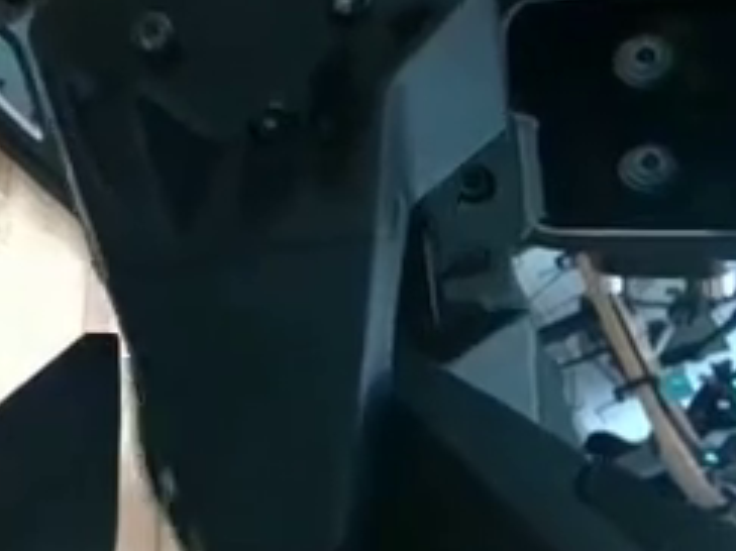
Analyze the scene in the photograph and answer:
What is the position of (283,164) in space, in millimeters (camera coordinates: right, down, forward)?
(-9, -11, 97)

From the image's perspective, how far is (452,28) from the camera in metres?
0.102

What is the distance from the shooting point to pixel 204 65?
0.099 m

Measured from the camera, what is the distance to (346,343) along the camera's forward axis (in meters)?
0.093

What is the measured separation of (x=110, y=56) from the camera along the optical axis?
99 mm

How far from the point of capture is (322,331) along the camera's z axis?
0.307 feet

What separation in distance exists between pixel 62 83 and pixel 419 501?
0.181 ft

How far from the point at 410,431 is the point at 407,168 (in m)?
0.026

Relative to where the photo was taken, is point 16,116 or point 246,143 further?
point 16,116

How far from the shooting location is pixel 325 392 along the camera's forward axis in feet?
0.305

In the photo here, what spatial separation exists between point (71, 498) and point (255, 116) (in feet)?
0.142

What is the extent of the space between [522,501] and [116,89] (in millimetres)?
56

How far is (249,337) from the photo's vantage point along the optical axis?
93 mm

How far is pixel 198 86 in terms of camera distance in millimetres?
99

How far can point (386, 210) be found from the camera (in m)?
0.097

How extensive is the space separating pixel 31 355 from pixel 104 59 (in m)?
0.417

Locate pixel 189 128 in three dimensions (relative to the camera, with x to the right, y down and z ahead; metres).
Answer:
(-0.018, -0.015, 0.098)

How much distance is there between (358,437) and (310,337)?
0.010m

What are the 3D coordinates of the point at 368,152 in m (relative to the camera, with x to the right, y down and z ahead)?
(0.000, -0.012, 0.096)
